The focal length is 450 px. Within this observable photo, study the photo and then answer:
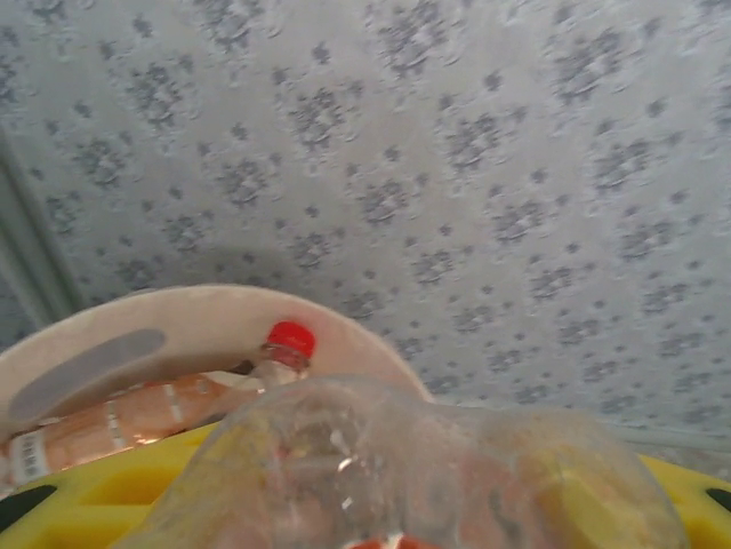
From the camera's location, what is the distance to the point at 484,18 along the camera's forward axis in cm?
27.4

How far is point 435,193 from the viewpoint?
1.199 ft

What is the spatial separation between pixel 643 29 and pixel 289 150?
24.8cm

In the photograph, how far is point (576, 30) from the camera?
276 millimetres

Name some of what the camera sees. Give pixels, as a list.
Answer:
- bottle (440, 463)

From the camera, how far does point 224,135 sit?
1.109 feet

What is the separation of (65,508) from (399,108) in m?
0.304

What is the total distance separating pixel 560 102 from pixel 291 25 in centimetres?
18.7

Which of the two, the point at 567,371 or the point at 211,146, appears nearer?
the point at 211,146

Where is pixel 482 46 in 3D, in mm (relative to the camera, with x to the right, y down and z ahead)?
(72, -147, 285)

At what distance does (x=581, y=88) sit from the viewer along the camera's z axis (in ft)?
0.985

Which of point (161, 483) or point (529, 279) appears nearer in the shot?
point (161, 483)

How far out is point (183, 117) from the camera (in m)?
0.329

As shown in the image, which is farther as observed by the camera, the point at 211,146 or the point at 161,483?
the point at 211,146

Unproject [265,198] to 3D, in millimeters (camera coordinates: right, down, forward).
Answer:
(-89, -64, 377)

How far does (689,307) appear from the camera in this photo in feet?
1.455

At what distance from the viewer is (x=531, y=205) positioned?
368mm

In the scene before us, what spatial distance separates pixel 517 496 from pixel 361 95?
29.6cm
